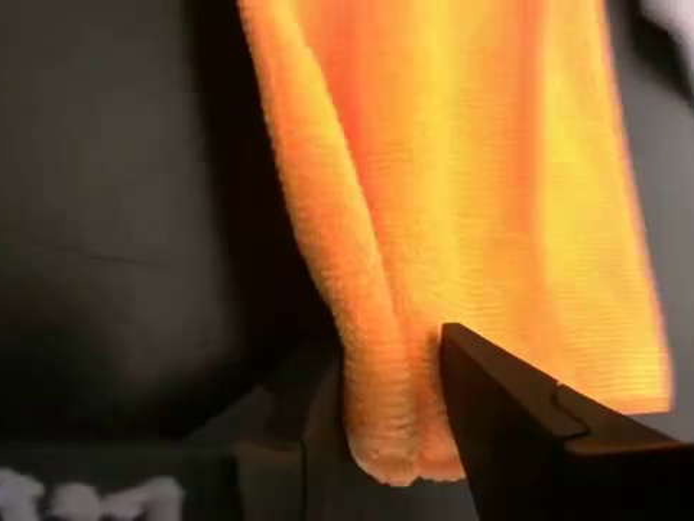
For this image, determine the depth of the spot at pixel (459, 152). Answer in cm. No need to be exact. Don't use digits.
thirteen centimetres
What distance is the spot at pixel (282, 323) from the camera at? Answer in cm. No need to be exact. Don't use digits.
eleven centimetres
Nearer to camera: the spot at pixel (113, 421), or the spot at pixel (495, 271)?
the spot at pixel (113, 421)
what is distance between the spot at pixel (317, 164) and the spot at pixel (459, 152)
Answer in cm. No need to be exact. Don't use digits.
five centimetres
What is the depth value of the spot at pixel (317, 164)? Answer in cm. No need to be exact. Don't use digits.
nine centimetres
